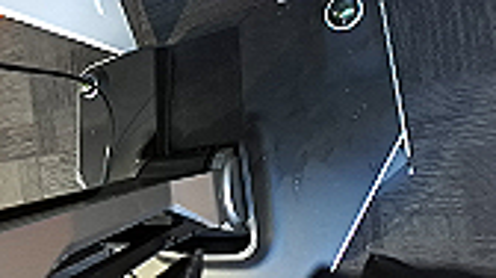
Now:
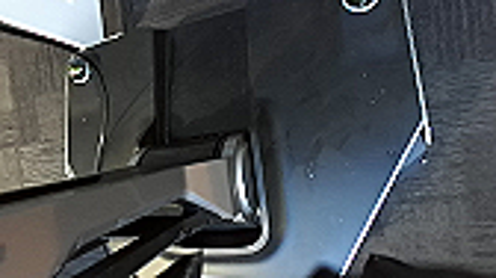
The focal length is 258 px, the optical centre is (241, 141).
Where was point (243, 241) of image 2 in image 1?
[233, 247]
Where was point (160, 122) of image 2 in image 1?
[161, 135]
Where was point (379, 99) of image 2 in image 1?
[361, 113]
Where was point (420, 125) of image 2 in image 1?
[399, 139]
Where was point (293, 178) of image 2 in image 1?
[280, 189]
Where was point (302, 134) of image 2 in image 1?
[289, 147]
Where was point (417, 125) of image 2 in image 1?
[397, 139]
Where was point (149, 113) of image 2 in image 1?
[150, 126]
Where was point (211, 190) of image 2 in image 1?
[196, 203]
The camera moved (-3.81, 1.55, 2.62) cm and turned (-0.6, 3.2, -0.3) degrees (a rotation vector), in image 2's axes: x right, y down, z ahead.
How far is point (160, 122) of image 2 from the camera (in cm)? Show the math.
Match in image 1: (161, 135)
Lens distortion: small
With the camera's turn undone = (161, 135) rotated by (0.6, -3.2, 0.3) degrees = (145, 132)
Disparity in x = 145 - 160 = -15 px
Pixels from centre = 145 - 241 = -96 px
Depth = (focal length * move right - pixels from centre * move ahead) / disparity = (258 * (-3.81) - (-96) * 2.62) / (-15) = (-982.98 - (-251.52)) / (-15) = -731.46 / (-15) = 48.8 cm
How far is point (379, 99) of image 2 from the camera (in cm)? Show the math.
Match in image 1: (361, 113)
Lens distortion: small
With the camera's turn undone = (361, 113) rotated by (0.6, -3.2, 0.3) degrees = (344, 112)
Disparity in x = 344 - 379 = -35 px
Pixels from centre = 344 - 241 = 103 px
Depth = (focal length * move right - pixels from centre * move ahead) / disparity = (258 * (-3.81) - 103 * 2.62) / (-35) = (-982.98 - 269.86) / (-35) = -1252.84 / (-35) = 35.8 cm
